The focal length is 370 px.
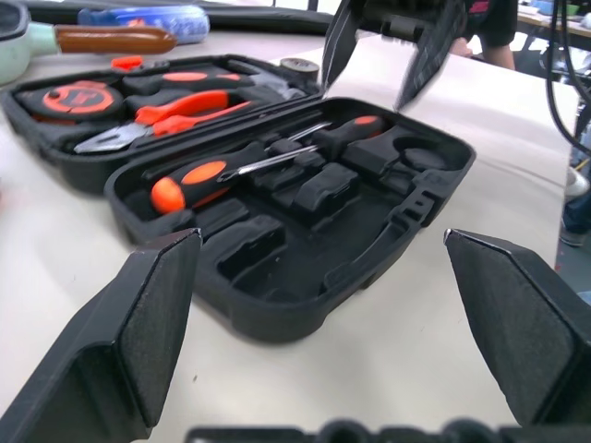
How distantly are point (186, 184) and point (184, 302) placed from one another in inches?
4.84

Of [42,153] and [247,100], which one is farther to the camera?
[247,100]

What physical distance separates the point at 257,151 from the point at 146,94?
0.413ft

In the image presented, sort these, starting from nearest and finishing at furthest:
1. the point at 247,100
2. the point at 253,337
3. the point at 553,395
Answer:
the point at 553,395 < the point at 253,337 < the point at 247,100

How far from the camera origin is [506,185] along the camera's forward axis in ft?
0.983

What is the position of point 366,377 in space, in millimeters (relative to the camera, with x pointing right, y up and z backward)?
(29, -61, -144)

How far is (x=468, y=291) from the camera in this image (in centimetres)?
9.2

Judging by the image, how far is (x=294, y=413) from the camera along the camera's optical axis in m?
0.129

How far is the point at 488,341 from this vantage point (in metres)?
0.081

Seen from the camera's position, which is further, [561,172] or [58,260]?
[561,172]

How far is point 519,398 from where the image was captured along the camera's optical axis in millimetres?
71

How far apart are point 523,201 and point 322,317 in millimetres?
221

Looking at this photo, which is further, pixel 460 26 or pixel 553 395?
pixel 460 26

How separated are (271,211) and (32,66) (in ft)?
1.096

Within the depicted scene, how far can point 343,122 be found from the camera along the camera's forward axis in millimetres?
325

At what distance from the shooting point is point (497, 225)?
248 millimetres

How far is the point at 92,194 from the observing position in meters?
0.212

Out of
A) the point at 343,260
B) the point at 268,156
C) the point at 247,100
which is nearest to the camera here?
the point at 343,260

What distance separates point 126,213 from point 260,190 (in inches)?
3.13

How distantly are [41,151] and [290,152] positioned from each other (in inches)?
6.03

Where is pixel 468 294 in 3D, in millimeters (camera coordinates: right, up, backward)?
(44, -18, -91)

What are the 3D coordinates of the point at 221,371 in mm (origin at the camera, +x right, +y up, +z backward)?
(-28, -56, -137)

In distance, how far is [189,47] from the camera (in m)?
0.508
